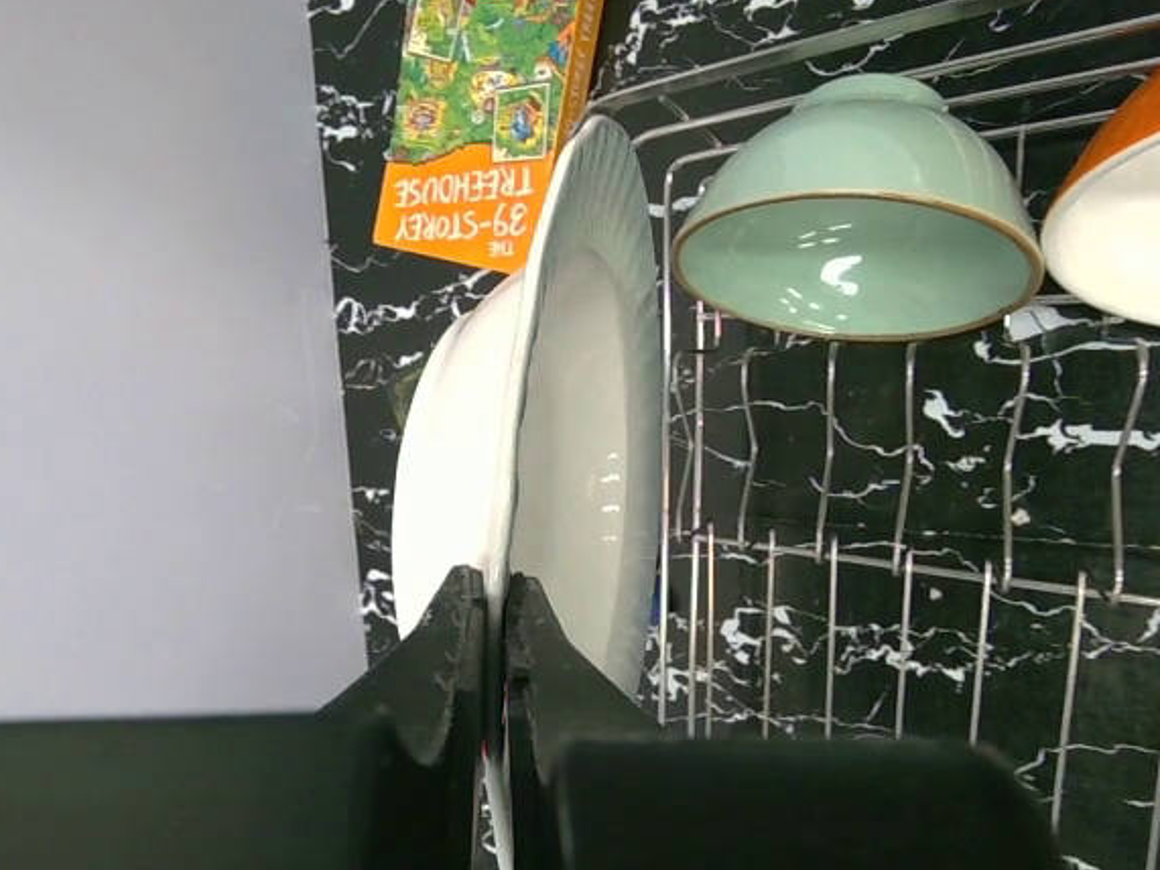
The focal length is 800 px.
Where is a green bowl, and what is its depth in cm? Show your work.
Position in the image: (864, 220)
Edge pixels: (780, 327), (974, 133)
Size in the image = √((974 - 780)² + (327 - 133)²) = 274 px
True size ≈ 10.1 cm
Depth = focal length × true size / size in the image = 800 × 10.1 / 274 = 29.5 cm
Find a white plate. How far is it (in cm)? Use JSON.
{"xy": [575, 328], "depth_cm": 22.1}
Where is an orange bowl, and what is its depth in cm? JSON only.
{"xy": [1104, 220], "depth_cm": 23.5}
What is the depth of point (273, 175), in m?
0.55
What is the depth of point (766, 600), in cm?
40.6
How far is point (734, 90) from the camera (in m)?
0.38
